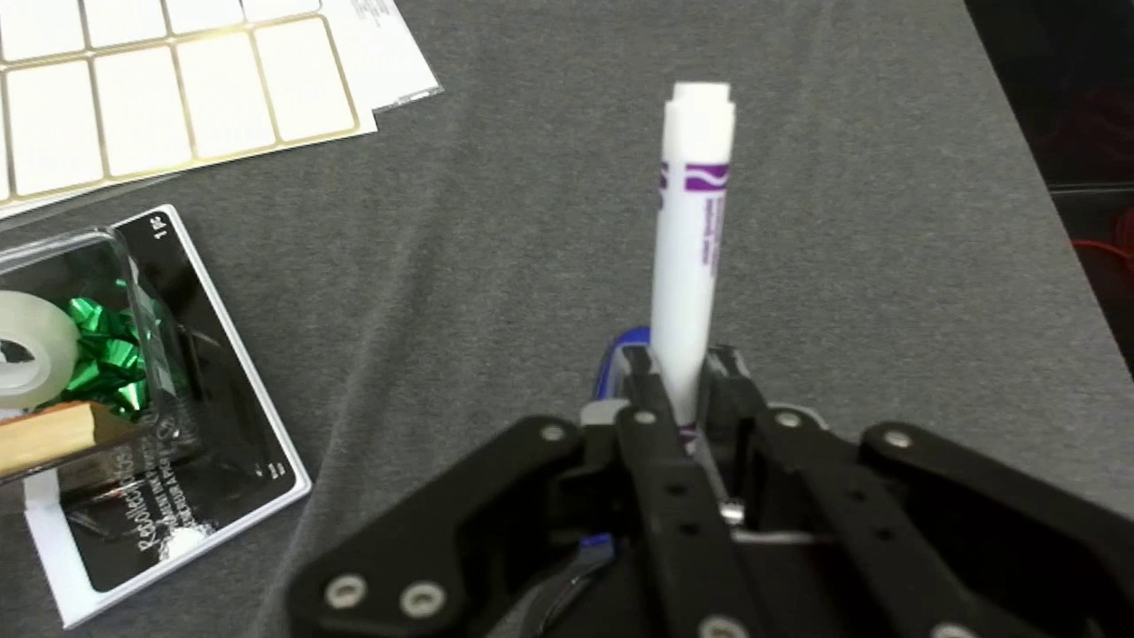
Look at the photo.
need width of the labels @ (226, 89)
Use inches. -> 1.9in
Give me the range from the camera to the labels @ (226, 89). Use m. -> 0.431m from the camera.
